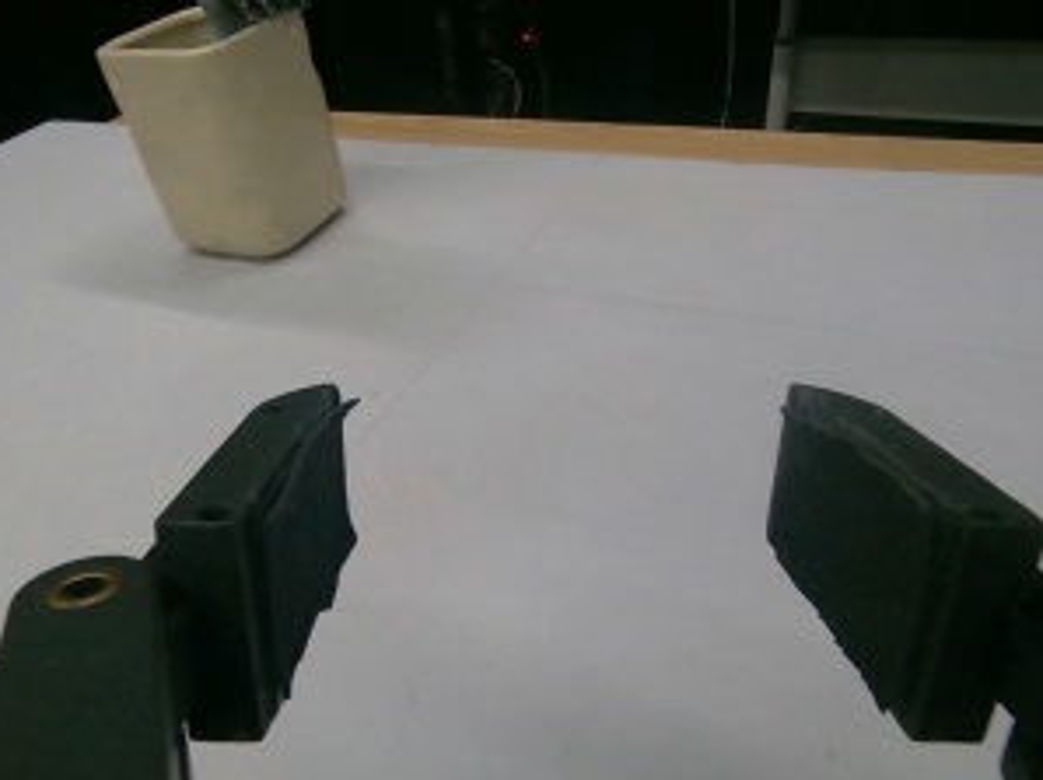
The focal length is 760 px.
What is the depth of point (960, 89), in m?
1.411
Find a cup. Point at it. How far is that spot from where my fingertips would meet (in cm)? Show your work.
Where the fingertips would meet: at (559, 463), depth ≈ 11.2 cm
Cup: at (229, 134), depth ≈ 35.4 cm
Ahead = object depth − fingertip depth = 35.4 − 11.2 = 24.2 cm
Right of the fingertips ≈ -13.5 cm
Down from the fingertips ≈ -13.9 cm
Total distance = √(ahead² + right² + down²) = √(24.2² + (-13.5)² + (-13.9)²) = 31.0 cm
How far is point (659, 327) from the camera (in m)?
0.312
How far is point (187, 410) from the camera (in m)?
0.312
